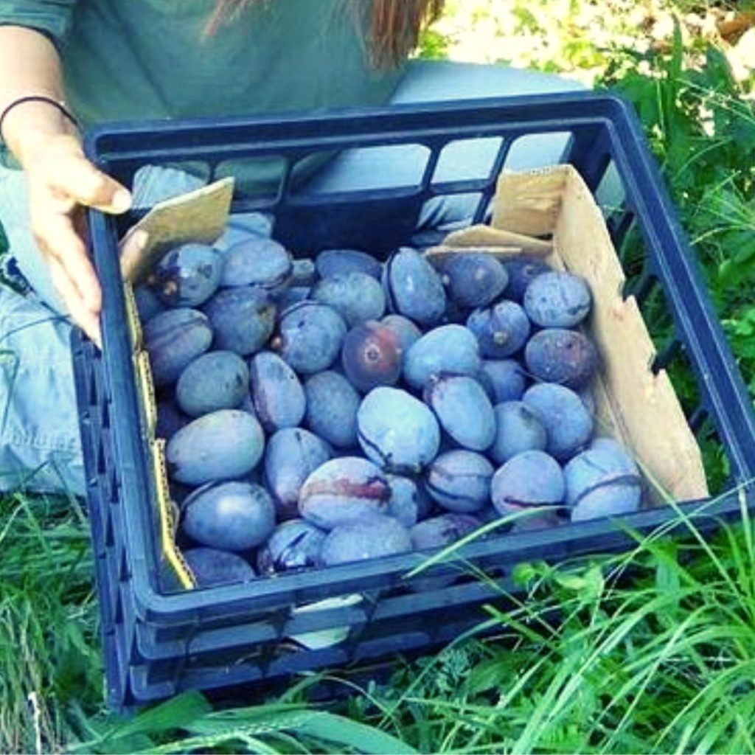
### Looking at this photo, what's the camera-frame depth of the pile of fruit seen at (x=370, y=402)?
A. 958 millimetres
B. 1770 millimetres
B.

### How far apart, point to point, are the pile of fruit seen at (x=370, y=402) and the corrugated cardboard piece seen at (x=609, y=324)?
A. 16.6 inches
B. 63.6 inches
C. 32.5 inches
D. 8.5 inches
D.

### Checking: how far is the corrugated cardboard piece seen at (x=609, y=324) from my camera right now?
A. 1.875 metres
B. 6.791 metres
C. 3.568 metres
A.

